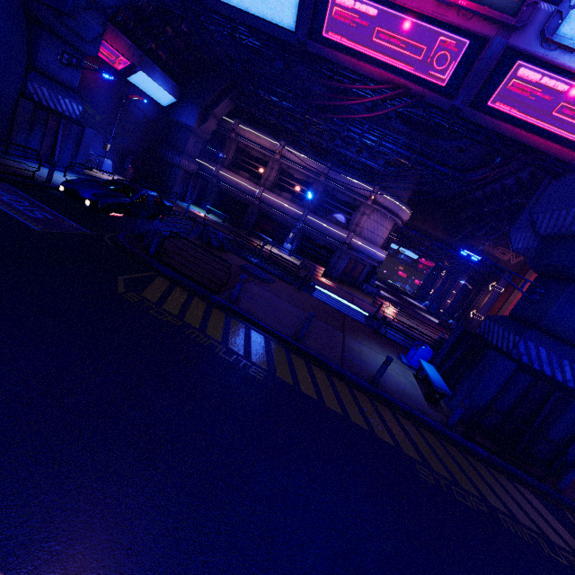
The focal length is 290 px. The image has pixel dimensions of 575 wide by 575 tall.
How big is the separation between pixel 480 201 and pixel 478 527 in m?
27.6

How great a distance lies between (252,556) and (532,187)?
77.8ft

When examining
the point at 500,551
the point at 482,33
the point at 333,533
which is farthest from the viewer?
the point at 482,33

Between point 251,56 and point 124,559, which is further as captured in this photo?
point 251,56

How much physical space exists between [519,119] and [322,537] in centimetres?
1047

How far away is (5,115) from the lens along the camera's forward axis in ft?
42.7

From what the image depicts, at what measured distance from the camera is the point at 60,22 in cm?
1363

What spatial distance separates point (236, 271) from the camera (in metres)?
14.2

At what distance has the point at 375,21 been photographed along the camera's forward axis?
7582mm

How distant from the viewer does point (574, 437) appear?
946 centimetres

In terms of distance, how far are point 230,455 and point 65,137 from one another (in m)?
19.3

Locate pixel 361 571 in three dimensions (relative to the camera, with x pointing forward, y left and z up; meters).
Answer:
(3.97, -1.02, -3.93)

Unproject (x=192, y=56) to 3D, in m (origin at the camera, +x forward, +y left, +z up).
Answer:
(22.97, 7.57, 18.48)

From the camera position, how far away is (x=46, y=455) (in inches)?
137

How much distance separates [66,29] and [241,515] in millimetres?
21172

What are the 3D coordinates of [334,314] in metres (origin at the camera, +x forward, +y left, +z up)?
(15.57, -2.55, -1.48)

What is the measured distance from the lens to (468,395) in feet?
32.8

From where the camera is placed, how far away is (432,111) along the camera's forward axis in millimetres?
11438

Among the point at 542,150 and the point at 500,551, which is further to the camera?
the point at 542,150

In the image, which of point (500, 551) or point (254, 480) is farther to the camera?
point (500, 551)

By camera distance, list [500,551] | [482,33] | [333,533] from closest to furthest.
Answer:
[333,533], [500,551], [482,33]

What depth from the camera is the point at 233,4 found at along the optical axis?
884cm

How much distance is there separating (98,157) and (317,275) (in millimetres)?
19474
